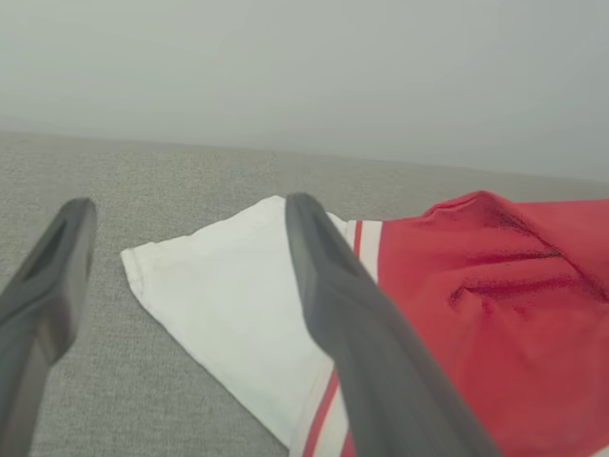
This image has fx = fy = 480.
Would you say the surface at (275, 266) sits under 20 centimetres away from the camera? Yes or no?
no
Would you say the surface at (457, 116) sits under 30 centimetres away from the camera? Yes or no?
no
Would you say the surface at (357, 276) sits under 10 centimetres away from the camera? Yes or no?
yes
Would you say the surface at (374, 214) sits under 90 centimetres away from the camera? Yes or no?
yes
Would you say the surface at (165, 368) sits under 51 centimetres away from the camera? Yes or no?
yes
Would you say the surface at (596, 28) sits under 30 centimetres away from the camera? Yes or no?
no
